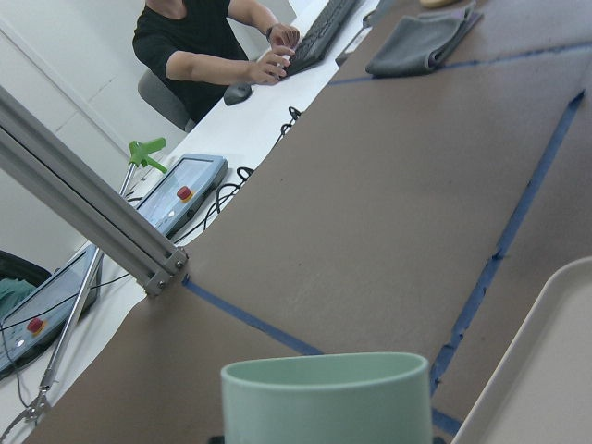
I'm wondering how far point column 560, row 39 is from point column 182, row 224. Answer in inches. 27.8 in
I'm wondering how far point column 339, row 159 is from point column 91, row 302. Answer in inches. 25.3 in
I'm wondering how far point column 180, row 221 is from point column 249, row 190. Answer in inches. 12.4 in
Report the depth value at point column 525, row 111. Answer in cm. The camera is 42.1 cm from point column 525, row 111.
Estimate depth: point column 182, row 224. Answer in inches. Estimated at 35.2 in.
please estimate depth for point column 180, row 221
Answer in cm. Looks like 89.2 cm.
